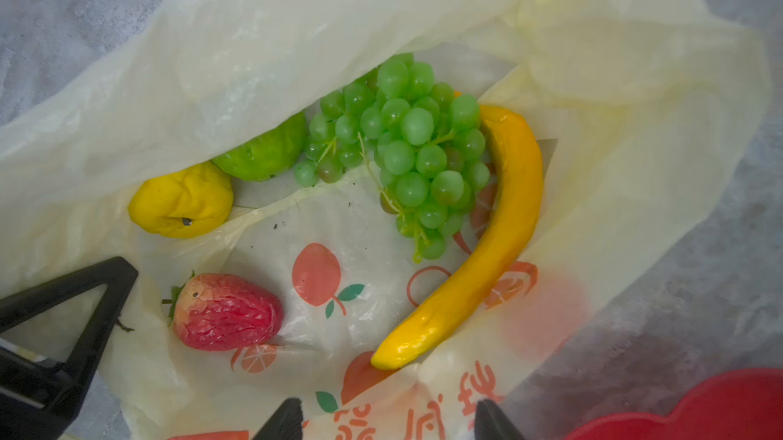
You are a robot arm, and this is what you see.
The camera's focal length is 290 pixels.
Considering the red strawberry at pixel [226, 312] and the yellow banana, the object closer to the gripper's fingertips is the yellow banana.
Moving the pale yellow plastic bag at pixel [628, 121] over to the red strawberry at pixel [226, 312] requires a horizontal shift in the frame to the left.
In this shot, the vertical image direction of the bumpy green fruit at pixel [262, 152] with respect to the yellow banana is up.
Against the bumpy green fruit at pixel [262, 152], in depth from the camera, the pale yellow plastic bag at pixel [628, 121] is closer.
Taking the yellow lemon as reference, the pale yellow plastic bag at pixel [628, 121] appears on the right side in the photo.
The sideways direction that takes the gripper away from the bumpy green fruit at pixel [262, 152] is right.
